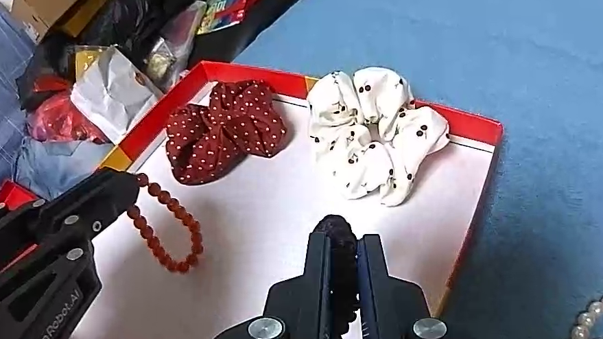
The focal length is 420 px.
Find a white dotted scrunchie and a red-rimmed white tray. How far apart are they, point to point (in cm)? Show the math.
White dotted scrunchie: at (370, 138), depth ~ 25.9 cm
Red-rimmed white tray: at (255, 215), depth ~ 27.1 cm
Difference across the image ~ 9.0 cm
Depth difference = 27.1 - 25.9 = 1.2 cm
Distance = sqrt(difference across the image**2 + depth difference**2) = sqrt(9.0**2 + 1.2**2) = 9.1 cm
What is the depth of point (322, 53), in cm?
40.3
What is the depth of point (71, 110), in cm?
81.1
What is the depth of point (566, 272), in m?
0.205
